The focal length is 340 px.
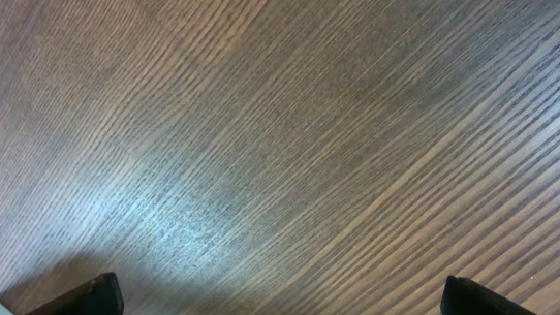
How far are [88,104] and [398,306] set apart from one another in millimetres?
234

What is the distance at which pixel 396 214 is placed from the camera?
0.194 metres

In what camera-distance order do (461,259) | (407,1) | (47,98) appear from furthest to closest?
(47,98), (461,259), (407,1)

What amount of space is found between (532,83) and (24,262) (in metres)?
0.353

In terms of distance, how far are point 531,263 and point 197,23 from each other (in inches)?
9.29

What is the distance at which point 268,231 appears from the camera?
0.693 feet

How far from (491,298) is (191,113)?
17.6cm

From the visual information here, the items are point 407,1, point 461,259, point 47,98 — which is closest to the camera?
point 407,1

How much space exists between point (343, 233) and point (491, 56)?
125 millimetres

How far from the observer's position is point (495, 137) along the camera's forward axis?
0.176m

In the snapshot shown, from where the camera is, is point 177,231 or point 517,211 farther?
point 177,231

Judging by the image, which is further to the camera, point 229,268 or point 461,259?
point 229,268

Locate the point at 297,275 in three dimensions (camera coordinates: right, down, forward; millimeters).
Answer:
(11, 76, 214)

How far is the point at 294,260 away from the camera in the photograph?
21.2 centimetres

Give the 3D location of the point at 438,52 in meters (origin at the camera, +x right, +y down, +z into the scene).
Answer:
(0.083, -0.055, 0.173)

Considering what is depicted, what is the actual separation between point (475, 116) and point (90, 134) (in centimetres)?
23.2

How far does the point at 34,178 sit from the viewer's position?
236mm

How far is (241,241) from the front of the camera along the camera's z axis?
8.50 inches

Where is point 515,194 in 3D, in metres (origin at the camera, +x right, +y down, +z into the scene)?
(0.130, 0.021, 0.180)

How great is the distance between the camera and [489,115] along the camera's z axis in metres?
0.174

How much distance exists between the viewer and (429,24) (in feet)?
0.563

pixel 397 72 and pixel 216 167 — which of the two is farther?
pixel 216 167

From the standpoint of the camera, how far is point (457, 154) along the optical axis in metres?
0.181
